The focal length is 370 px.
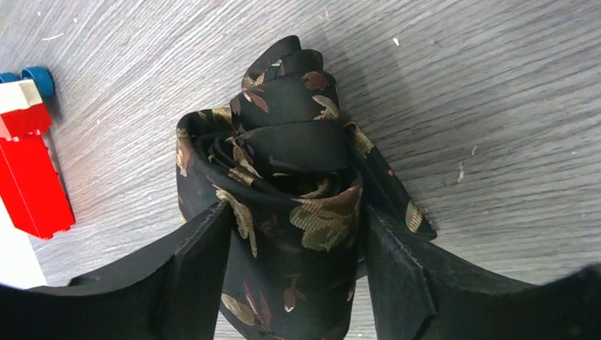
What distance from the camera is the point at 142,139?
10.07 inches

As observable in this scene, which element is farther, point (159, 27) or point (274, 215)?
point (159, 27)

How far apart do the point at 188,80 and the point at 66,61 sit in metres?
0.144

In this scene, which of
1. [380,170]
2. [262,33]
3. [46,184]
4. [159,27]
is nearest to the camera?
[380,170]

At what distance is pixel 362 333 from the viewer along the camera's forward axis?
188 mm

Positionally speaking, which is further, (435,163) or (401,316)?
(435,163)

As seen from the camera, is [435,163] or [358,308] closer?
[435,163]

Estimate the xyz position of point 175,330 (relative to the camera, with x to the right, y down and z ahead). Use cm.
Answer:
(-2.9, 3.8, 8.7)

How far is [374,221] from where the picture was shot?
12.6 centimetres

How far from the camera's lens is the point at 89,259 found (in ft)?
1.185

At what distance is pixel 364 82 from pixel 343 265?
73mm

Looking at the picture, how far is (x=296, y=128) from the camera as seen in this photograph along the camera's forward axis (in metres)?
0.124

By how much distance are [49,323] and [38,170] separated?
1.124ft

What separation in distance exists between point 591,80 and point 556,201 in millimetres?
39

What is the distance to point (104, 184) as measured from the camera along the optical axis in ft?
0.998

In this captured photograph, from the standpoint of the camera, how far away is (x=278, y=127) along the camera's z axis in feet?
0.413

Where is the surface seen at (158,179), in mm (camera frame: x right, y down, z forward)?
(-97, 7, 256)

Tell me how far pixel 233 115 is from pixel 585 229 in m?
0.130

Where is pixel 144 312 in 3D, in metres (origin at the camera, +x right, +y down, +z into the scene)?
(-0.030, 0.027, 0.070)

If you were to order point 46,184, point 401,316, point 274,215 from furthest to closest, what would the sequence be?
point 46,184 → point 274,215 → point 401,316

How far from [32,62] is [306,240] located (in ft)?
1.087

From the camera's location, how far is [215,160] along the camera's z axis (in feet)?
0.442

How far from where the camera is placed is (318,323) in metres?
0.130
